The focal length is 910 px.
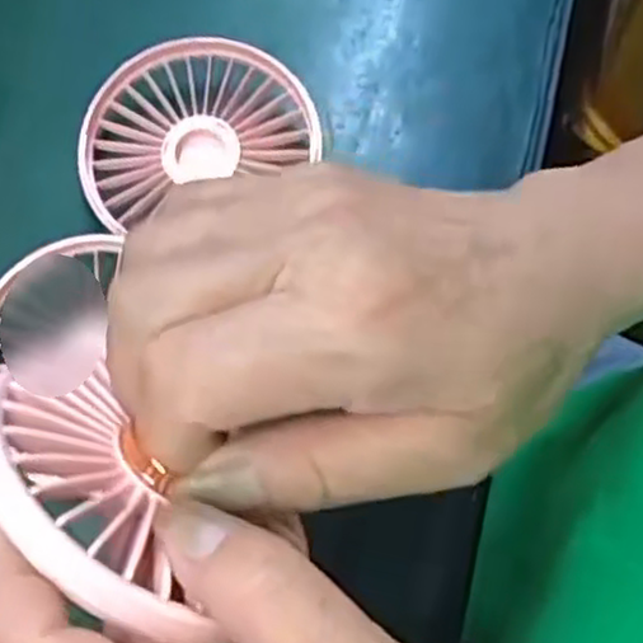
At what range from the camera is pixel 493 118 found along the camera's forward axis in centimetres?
36.3

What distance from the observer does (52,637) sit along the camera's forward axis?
0.17m

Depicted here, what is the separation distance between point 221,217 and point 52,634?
9.7 centimetres

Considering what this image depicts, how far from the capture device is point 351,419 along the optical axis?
19.7cm

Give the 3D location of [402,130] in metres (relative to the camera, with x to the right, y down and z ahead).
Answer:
(0.031, -0.073, 0.363)

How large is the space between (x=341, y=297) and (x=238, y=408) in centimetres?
3.1

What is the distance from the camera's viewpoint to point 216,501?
0.20m

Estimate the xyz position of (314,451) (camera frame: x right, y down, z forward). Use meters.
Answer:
(-0.002, 0.029, 0.197)

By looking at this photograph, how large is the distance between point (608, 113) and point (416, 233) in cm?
48.5

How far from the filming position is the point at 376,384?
186 mm

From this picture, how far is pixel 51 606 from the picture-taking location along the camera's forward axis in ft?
0.57

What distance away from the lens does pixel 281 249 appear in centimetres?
19.5

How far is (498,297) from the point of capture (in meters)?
0.20

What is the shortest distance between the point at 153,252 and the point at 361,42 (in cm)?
20.5

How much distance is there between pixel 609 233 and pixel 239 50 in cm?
17.6

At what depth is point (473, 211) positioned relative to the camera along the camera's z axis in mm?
223

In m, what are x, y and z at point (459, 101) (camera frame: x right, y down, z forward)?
(0.053, -0.085, 0.367)

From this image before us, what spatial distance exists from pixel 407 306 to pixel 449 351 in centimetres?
1.3
